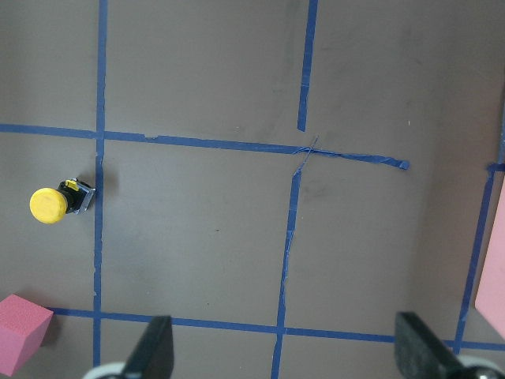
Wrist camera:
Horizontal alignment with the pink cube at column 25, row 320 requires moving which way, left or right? left
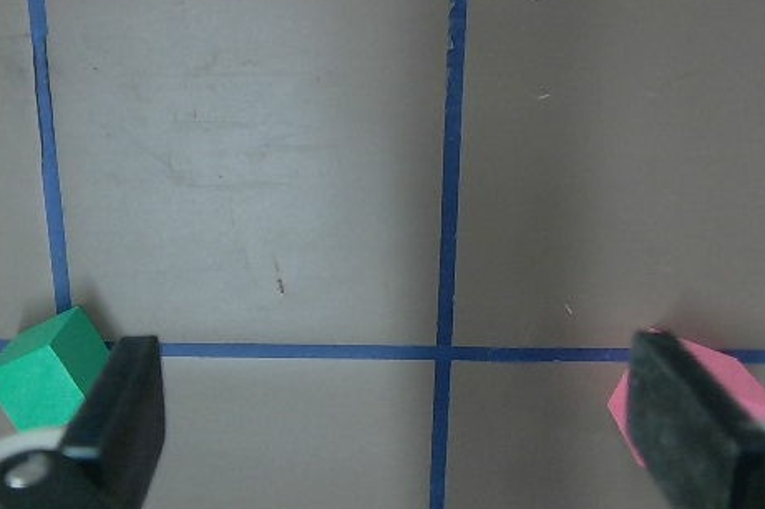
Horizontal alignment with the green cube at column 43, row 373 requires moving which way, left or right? left
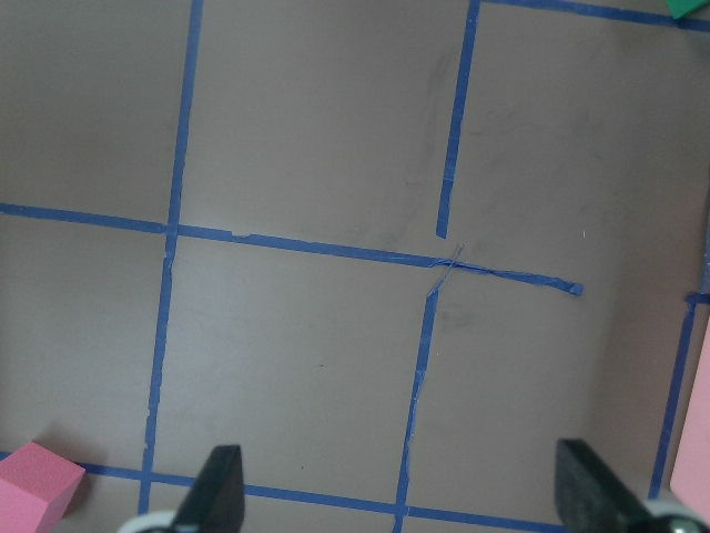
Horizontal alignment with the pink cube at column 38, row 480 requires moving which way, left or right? left
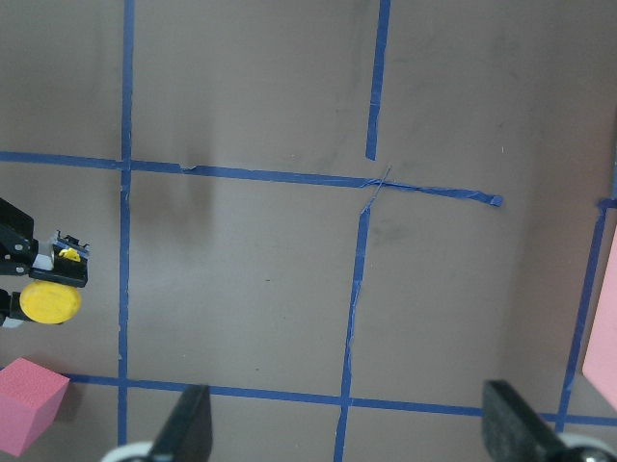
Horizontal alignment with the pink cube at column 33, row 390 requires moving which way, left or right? left
